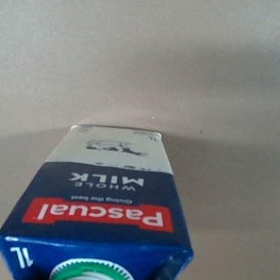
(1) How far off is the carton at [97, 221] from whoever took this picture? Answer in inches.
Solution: ~5.1 in
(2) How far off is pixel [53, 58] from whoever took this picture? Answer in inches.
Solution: ~11.2 in
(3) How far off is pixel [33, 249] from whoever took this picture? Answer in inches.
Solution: ~4.5 in
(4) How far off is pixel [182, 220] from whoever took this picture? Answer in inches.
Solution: ~5.5 in
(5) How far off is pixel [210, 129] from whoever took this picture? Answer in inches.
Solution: ~11.9 in
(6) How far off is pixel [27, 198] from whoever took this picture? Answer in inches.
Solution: ~5.6 in
